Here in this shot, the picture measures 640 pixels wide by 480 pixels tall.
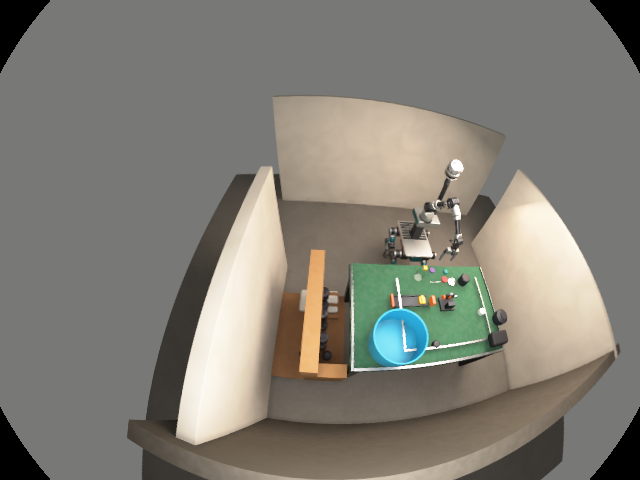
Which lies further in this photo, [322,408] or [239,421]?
[322,408]

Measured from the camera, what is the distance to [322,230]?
3289 mm

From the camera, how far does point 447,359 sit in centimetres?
141.4

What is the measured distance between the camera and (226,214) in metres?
3.493

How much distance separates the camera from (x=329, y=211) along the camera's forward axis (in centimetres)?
356.7

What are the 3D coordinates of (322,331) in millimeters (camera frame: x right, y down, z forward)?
(23, 826, 1845)

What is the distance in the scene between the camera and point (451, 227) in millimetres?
3420

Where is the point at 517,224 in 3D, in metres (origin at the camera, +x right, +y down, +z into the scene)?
(2.639, -0.207, 2.053)

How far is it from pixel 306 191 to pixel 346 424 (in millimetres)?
3324

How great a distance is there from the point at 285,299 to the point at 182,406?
6.324 feet

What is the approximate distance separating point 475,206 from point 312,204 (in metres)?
3.535

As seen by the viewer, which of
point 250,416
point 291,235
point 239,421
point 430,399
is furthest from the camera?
point 291,235

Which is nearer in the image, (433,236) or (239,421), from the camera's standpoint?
(239,421)

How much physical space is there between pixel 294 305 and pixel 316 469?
6.558 ft

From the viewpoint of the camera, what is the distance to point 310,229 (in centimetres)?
329.7

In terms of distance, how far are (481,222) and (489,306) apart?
2.615 m

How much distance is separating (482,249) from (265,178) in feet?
11.018

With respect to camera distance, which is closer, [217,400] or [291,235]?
[217,400]

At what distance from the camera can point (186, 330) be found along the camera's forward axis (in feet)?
7.157

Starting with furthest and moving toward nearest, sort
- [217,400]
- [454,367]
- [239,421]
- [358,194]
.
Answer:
[358,194]
[454,367]
[239,421]
[217,400]

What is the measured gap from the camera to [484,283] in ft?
6.142

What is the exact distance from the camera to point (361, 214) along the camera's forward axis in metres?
3.541

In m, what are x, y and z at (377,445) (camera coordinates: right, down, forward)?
(0.326, 1.166, 0.810)
